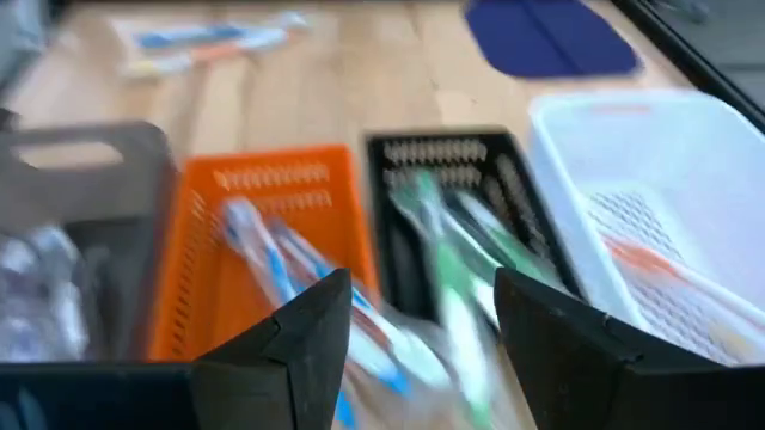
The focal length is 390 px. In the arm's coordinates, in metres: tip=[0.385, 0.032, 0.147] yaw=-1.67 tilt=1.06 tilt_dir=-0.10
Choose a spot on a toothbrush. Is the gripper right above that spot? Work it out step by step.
Toothbrush: at (248, 237)
Where the gripper would land: (409, 366)
Error right in the picture ~ -0.101 m
Error up in the picture ~ 0.096 m
Picture right, in the arm's axes = (cos(yaw), sin(yaw)) = (cos(-1.67), sin(-1.67)) = (-0.099, -0.995)
Picture up, in the arm's axes = (-sin(yaw), cos(yaw)) = (0.995, -0.099)
Move = error right * picture right + error up * picture up = -0.101 * (-0.099, -0.995) + 0.096 * (0.995, -0.099) = (0.106, 0.091) m
New position = tip + move = (0.385, 0.032) + (0.106, 0.091) = (0.491, 0.123) m
Distance to move = sqrt(0.106**2 + 0.091**2) = 0.140 m
Lined up (within 0.02 m)? 0.140 >= 0.02, so no
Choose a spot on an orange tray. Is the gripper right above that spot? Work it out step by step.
Orange tray: at (295, 183)
Where the gripper would land: (409, 366)
Error right in the picture ~ -0.075 m
Error up in the picture ~ 0.140 m
Picture right, in the arm's axes = (cos(yaw), sin(yaw)) = (cos(-1.67), sin(-1.67)) = (-0.099, -0.995)
Picture up, in the arm's axes = (-sin(yaw), cos(yaw)) = (0.995, -0.099)
Move = error right * picture right + error up * picture up = -0.075 * (-0.099, -0.995) + 0.140 * (0.995, -0.099) = (0.147, 0.061) m
New position = tip + move = (0.385, 0.032) + (0.147, 0.061) = (0.532, 0.093) m
Distance to move = sqrt(0.147**2 + 0.061**2) = 0.159 m
Lined up (within 0.02 m)? 0.159 >= 0.02, so no
